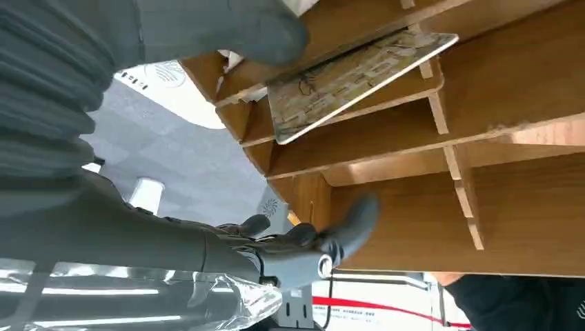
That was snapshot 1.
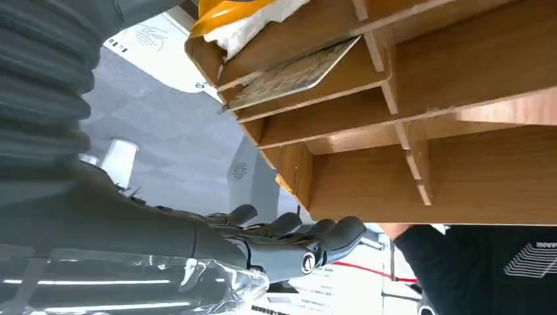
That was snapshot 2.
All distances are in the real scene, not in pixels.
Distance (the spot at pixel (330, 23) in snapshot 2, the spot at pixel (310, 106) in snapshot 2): 0.062 metres.
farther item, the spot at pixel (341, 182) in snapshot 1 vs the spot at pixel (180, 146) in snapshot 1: The spot at pixel (180, 146) in snapshot 1.
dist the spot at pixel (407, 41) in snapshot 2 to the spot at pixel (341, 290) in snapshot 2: 5.333 metres.
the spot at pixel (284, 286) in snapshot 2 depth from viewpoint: 1.291 metres.
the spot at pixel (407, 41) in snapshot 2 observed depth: 0.157 metres.
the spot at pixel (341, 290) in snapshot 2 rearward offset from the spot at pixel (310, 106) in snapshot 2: 4.672 metres.
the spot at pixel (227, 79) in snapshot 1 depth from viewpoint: 0.152 metres.
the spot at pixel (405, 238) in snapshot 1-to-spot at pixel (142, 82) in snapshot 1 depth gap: 0.037 metres.
